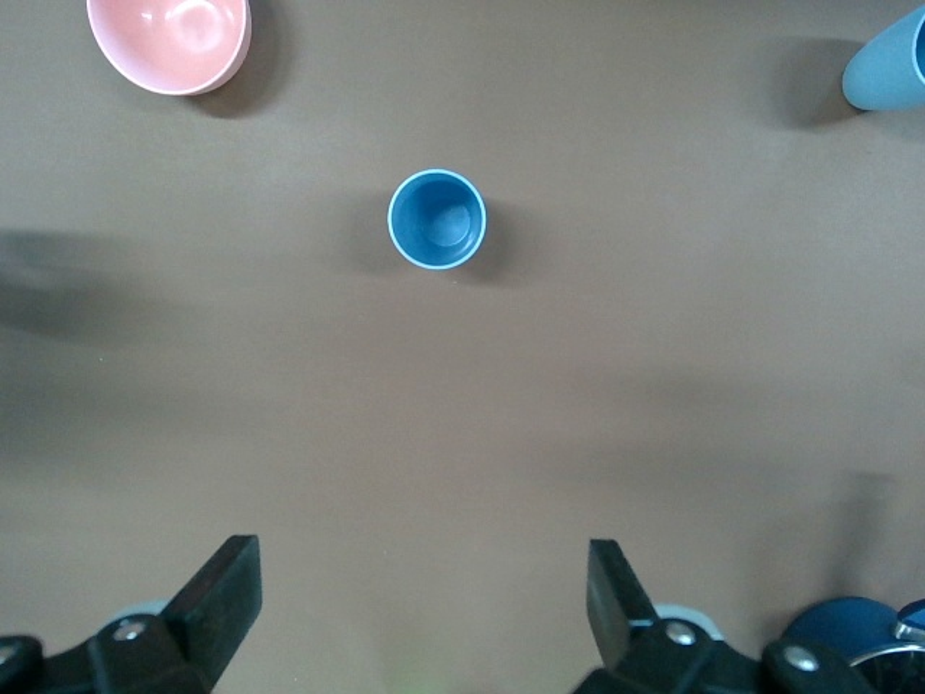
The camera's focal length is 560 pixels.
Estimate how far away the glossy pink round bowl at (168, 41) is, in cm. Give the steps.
True size ≈ 12.6 cm
Edges: (99, 47), (249, 47)
Size in the image = 249 - 99 = 150 px
Depth = focal length * true size / size in the image = 560 * 12.6 / 150 = 47.0 cm
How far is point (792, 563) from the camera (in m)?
0.61
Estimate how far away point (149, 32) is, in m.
0.50
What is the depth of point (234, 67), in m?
0.49
